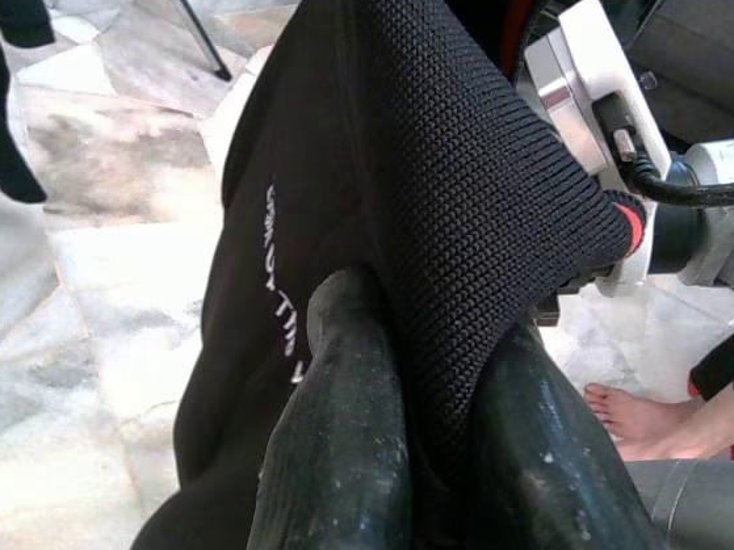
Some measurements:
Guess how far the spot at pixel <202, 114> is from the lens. 113.3 cm
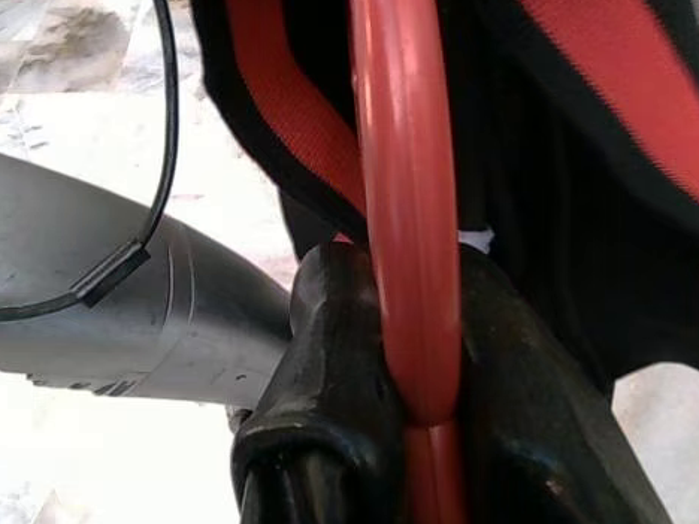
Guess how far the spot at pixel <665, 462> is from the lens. 71.9 cm
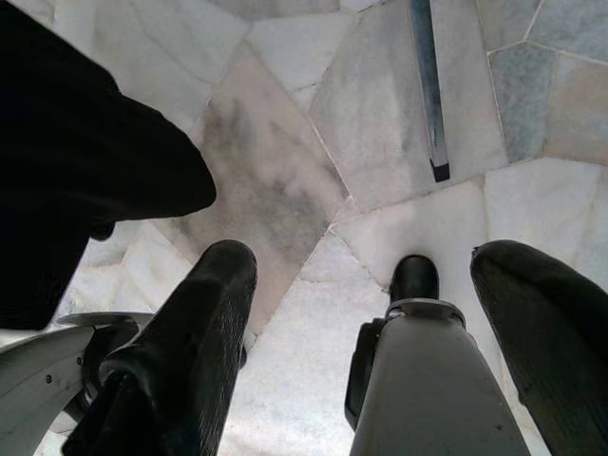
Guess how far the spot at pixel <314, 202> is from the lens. 64.6 cm
